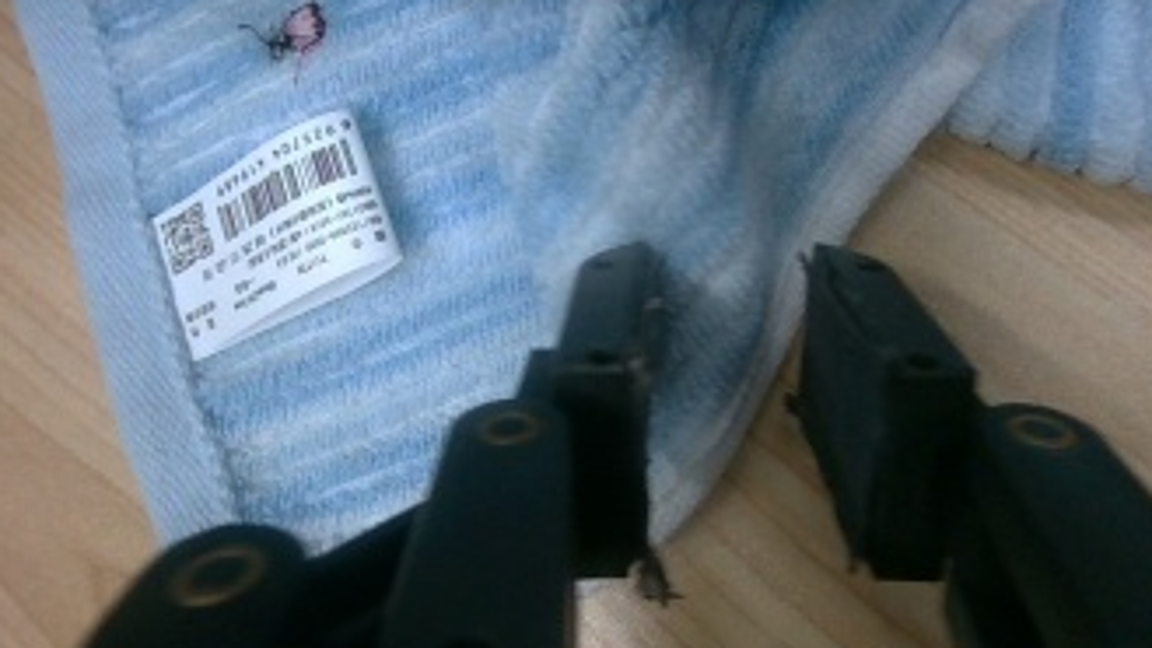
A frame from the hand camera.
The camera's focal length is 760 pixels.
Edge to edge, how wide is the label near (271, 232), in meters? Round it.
approximately 0.04 meters
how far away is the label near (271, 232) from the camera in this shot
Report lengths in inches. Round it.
approximately 5 inches
